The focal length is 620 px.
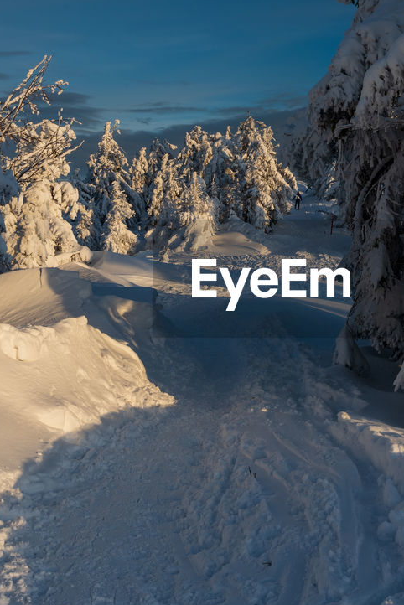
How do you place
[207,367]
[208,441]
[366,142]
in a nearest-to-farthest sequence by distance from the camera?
[208,441] → [366,142] → [207,367]

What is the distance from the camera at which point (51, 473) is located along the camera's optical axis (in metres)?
7.85

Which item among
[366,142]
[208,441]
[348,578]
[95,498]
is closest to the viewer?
[348,578]

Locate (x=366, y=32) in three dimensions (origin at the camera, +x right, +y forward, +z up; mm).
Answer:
(2974, 10850, 4893)

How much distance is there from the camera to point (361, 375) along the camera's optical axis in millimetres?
12891

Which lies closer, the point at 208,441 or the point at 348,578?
the point at 348,578

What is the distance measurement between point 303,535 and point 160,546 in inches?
55.3

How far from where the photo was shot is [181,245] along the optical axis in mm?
39084

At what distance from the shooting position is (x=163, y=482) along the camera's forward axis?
25.8 feet

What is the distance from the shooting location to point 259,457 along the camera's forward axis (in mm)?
8043

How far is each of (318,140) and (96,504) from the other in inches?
348

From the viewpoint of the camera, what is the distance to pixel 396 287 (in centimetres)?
1217

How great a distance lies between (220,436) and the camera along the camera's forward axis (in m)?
9.37

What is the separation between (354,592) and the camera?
4659 millimetres

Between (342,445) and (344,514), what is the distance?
185 cm

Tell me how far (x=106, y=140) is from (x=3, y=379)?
2011 inches

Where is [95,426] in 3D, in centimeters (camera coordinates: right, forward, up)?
(-160, 974, -188)

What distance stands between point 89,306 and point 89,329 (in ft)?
8.05

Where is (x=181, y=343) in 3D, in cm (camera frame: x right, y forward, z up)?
(-53, 1690, -110)

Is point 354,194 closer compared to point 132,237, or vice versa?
point 354,194

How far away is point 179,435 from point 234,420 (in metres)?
0.92

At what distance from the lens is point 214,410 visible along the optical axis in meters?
11.0
